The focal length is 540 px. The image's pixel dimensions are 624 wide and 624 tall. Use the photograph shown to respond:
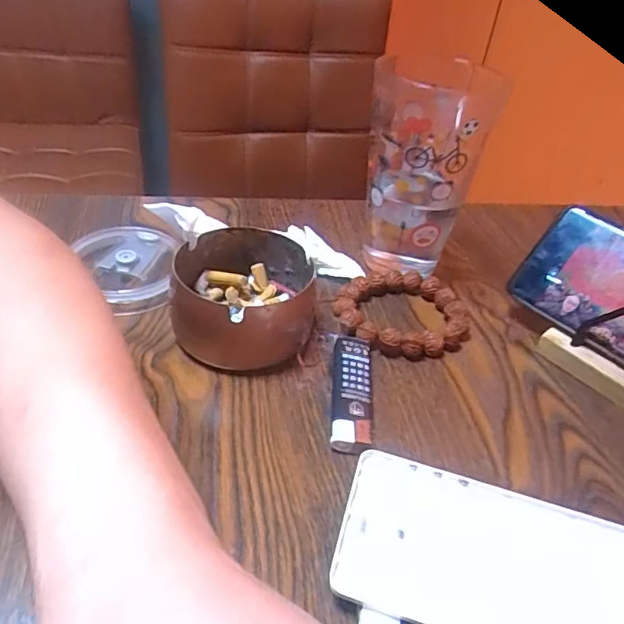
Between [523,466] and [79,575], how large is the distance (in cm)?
22.7

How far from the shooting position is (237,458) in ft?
0.893

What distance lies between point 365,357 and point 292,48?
2.567ft

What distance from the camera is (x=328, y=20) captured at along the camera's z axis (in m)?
0.906

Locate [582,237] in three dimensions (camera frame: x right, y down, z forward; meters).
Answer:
(0.181, -0.050, 0.362)

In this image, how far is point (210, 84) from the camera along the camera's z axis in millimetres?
1096

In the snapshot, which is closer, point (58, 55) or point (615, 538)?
point (615, 538)

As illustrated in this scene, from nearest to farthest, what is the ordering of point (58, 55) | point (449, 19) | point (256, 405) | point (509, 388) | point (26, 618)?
1. point (26, 618)
2. point (256, 405)
3. point (509, 388)
4. point (449, 19)
5. point (58, 55)

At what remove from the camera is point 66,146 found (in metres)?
1.272

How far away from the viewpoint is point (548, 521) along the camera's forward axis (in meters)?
0.250

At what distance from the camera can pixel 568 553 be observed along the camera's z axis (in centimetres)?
24.2

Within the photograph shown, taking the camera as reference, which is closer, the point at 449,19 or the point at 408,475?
the point at 408,475

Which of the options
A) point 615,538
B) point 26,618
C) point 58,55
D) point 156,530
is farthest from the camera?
point 58,55

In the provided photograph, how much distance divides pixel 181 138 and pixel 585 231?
836mm

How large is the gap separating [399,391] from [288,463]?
85 mm

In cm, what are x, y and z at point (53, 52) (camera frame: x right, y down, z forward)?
(-60.8, -61.2, 127.2)

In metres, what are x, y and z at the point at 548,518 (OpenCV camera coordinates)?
(0.109, 0.095, 0.250)

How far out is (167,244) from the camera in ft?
1.302

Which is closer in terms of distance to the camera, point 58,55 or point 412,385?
point 412,385

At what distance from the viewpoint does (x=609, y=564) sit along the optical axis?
24.0cm

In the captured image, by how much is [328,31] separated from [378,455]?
83.9 centimetres

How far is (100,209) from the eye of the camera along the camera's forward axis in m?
0.465

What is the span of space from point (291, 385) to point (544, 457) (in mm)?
145
